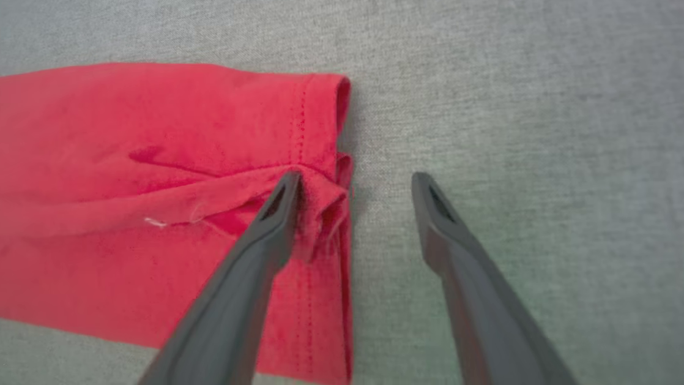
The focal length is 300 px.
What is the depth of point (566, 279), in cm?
9.7
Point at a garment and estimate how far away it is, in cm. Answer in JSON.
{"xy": [130, 156], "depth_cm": 14.2}
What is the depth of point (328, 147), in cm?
10.8
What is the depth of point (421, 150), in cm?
11.5
